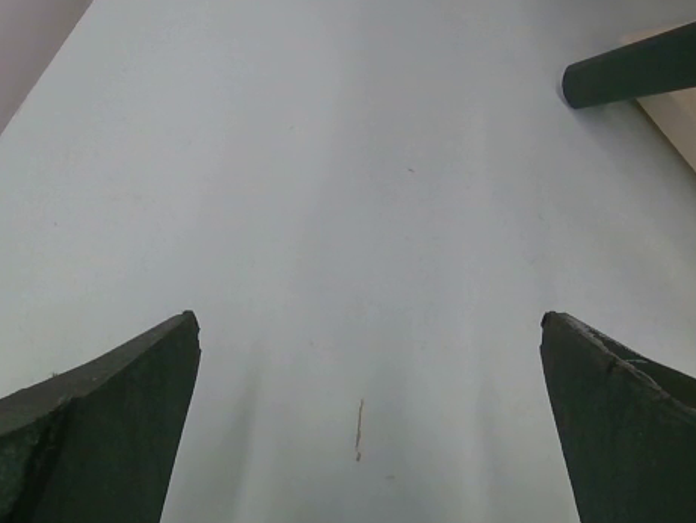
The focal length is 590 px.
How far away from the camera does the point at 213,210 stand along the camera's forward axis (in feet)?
1.01

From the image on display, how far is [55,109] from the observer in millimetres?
380

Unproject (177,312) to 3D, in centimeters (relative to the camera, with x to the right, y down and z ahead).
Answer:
(-7.7, 2.3, 26.8)

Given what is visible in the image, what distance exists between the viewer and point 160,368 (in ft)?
0.42

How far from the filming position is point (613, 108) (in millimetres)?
341

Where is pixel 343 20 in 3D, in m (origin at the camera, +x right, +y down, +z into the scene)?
(-0.003, -0.173, 0.422)

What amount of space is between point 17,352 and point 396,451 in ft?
0.56

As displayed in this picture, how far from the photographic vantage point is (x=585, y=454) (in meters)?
0.12

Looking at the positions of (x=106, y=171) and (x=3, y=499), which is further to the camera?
(x=106, y=171)

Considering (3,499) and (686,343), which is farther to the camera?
(686,343)

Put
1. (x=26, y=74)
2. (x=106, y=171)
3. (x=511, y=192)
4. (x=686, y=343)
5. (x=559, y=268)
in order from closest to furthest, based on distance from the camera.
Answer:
(x=686, y=343)
(x=559, y=268)
(x=511, y=192)
(x=106, y=171)
(x=26, y=74)

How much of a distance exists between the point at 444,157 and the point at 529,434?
0.16m

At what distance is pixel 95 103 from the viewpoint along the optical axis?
0.38m

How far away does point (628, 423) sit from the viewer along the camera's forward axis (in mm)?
97

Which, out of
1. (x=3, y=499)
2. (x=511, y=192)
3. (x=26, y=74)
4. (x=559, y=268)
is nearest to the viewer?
(x=3, y=499)

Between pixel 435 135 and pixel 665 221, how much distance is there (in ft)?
0.42

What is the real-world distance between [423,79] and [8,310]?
26.3cm

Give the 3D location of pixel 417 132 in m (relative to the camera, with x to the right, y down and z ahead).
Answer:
(0.040, -0.074, 0.337)

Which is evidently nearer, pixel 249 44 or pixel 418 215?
pixel 418 215

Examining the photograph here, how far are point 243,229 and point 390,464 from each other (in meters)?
0.14

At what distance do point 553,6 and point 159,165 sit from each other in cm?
29.7

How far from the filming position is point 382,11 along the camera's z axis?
42.6 cm

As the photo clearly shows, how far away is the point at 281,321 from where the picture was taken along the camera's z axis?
26.1cm
